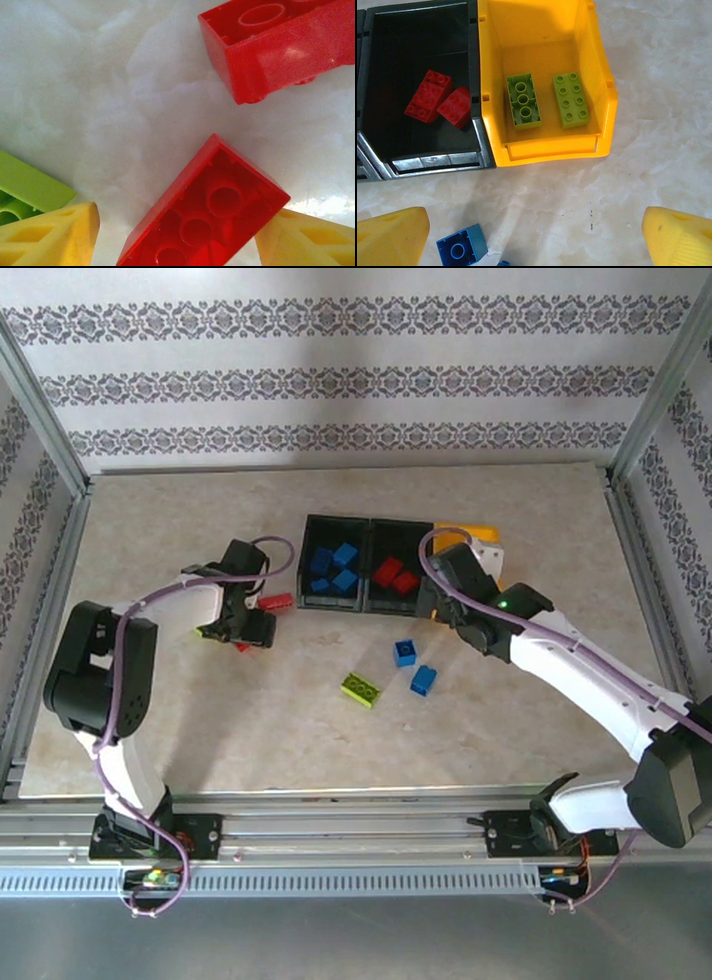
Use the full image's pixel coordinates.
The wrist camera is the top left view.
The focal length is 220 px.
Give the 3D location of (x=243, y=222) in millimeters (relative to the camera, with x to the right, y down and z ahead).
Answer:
(25, 31, 78)

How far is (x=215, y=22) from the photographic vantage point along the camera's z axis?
0.226 feet

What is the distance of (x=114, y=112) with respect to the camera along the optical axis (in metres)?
0.10

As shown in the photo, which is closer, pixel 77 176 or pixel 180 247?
pixel 180 247

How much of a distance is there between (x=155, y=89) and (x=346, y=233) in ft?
0.27

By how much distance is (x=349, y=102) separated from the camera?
88 mm

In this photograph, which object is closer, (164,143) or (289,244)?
(289,244)

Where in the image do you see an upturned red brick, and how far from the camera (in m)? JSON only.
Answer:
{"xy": [205, 216], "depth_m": 0.079}

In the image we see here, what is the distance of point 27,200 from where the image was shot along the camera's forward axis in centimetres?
8.3

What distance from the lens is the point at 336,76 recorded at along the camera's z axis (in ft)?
0.28

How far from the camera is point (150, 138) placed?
0.10m

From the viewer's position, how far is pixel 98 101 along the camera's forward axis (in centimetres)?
9.6

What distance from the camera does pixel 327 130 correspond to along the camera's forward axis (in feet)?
0.30

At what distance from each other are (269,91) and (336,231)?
0.05 m

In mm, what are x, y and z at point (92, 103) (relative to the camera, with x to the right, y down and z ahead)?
(-36, -14, 96)

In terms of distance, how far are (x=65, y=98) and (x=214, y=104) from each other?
0.07m

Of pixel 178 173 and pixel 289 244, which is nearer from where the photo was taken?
pixel 289 244

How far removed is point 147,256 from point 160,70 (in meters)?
0.07
